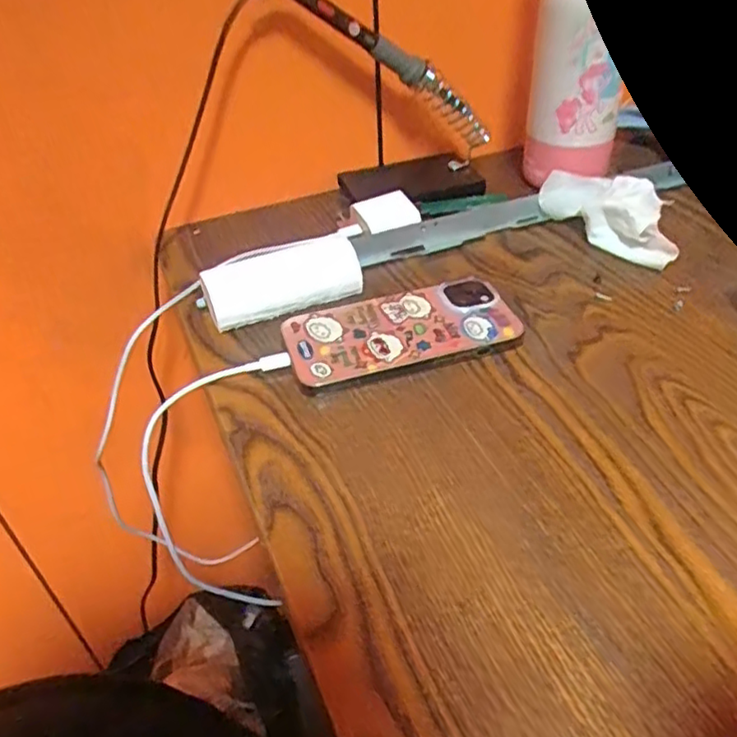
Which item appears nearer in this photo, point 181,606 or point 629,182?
point 629,182

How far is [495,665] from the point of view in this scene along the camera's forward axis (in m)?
0.255

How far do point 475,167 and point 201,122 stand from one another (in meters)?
0.231

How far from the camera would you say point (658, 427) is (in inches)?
13.45

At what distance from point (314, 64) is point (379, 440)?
34.2 centimetres

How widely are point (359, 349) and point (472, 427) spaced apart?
0.084 metres

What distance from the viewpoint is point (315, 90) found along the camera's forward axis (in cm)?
55.1

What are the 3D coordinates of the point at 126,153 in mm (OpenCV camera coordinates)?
(-134, -119, 356)

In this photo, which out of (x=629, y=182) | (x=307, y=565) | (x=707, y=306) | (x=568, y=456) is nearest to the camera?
(x=307, y=565)

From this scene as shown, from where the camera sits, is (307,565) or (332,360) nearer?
(307,565)

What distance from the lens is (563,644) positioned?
260 mm

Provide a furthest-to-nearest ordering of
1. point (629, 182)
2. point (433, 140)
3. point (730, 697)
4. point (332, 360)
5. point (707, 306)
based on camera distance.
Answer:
point (433, 140), point (629, 182), point (707, 306), point (332, 360), point (730, 697)

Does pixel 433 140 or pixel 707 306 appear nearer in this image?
pixel 707 306

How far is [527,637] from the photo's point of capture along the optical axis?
0.263m

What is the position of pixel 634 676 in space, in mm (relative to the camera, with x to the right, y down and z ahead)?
(102, 118, 248)

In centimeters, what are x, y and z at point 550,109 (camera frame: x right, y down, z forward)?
(13.8, -19.7, 49.0)

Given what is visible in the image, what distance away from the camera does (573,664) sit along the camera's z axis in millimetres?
254

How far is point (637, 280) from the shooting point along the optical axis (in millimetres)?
444

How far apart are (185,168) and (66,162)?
12.4 cm

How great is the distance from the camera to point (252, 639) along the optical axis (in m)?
0.756

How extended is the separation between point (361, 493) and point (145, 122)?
8.66 inches

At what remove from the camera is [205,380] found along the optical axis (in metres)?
0.382

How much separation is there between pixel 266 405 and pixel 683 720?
24.4 centimetres
